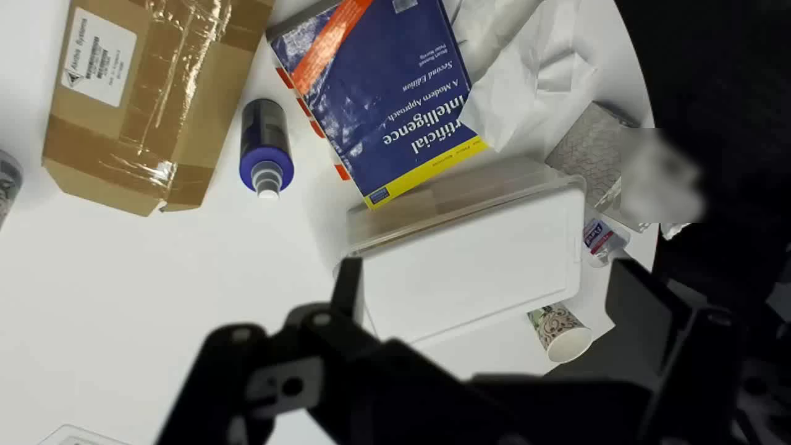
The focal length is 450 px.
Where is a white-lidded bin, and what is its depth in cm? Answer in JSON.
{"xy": [468, 246], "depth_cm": 57.4}
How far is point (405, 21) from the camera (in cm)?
48.2
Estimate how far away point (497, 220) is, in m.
0.562
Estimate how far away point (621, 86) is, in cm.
63.0
